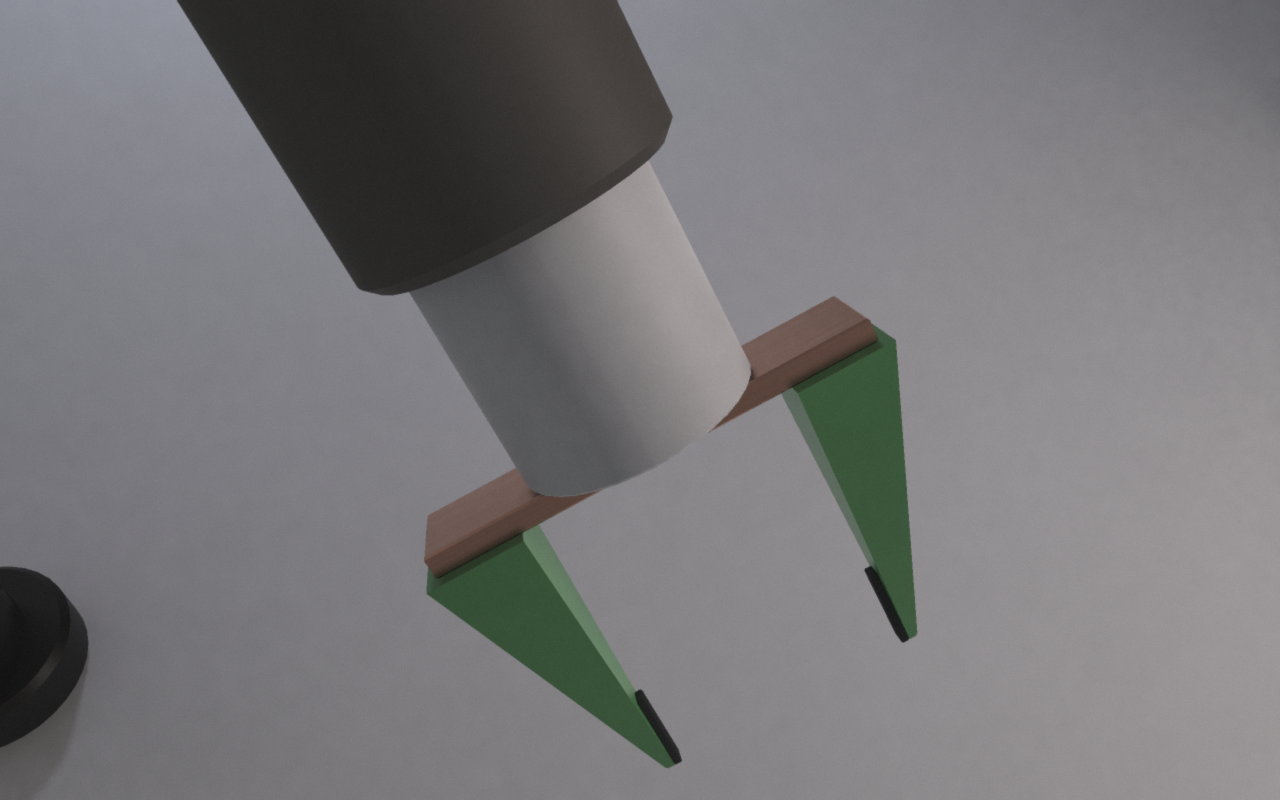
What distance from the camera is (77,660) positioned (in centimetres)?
62.5

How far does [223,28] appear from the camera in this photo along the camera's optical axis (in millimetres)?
186

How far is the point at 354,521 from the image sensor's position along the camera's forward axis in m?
0.70

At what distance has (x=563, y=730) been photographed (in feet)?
2.01

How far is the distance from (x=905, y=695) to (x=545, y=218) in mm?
512

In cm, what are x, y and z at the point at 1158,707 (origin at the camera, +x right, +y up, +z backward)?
(30.0, -17.8, -62.6)

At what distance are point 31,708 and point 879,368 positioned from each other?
56.1cm

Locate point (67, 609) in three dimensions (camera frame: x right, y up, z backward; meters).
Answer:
(-0.331, -0.121, -0.625)

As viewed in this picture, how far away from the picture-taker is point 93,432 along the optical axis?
0.75 metres

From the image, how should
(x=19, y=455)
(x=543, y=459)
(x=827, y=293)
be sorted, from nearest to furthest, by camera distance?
(x=543, y=459)
(x=19, y=455)
(x=827, y=293)

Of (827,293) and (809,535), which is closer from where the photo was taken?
(809,535)

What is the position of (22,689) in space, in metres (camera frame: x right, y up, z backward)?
(-0.337, -0.158, -0.590)

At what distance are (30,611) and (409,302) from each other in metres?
0.34

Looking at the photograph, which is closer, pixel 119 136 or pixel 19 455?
pixel 19 455

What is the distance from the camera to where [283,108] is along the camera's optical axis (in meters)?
0.19

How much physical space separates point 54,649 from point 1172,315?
79.7cm

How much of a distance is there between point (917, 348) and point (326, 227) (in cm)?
65.6

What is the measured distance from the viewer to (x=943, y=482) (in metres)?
0.73

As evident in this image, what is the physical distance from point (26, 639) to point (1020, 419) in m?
0.65

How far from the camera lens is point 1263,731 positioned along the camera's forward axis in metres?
0.62

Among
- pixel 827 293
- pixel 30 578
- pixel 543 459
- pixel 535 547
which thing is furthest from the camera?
pixel 827 293

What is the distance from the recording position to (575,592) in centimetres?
26.3

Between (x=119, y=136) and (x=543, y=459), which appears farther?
(x=119, y=136)
